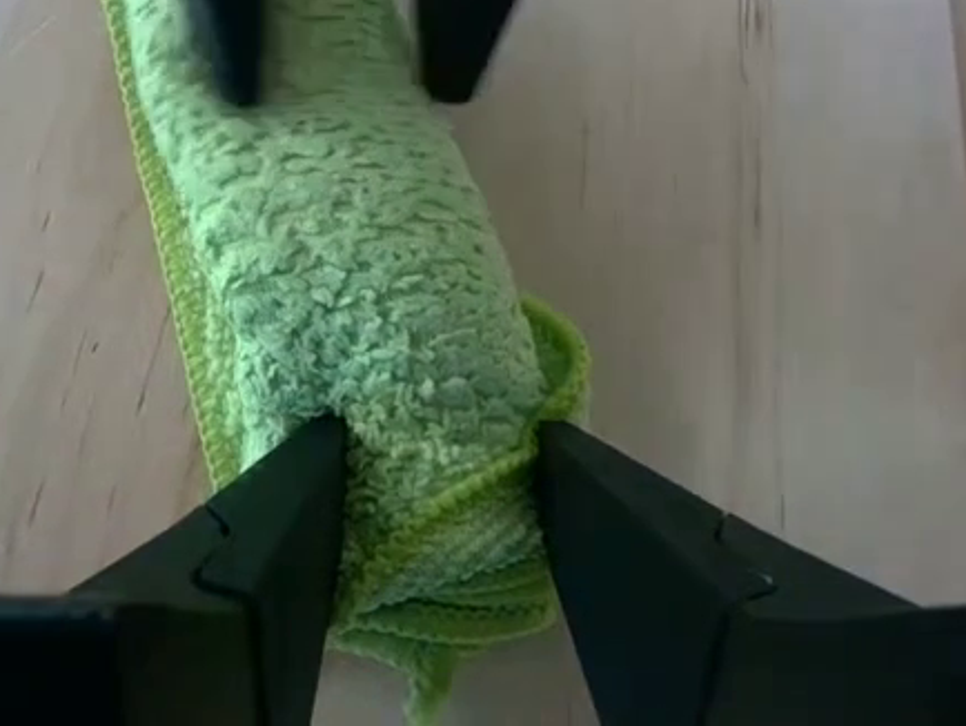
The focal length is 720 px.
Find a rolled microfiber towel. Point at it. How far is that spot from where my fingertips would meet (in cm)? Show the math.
Where the fingertips would meet: pixel (453, 458), depth: about 11.0 cm
Rolled microfiber towel: pixel (368, 350), depth: about 10.2 cm
Forward = object depth - fingertip depth = 10.2 - 11.0 = -0.8 cm
Right of the fingertips: about -1.3 cm
Down from the fingertips: about -1.6 cm
Straight-line distance = sqrt(forward^2 + right^2 + down^2) = sqrt((-0.8)^2 + (-1.3)^2 + (-1.6)^2) = 2.2 cm
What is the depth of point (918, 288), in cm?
14.3
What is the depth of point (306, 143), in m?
0.11
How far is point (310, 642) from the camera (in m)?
0.08
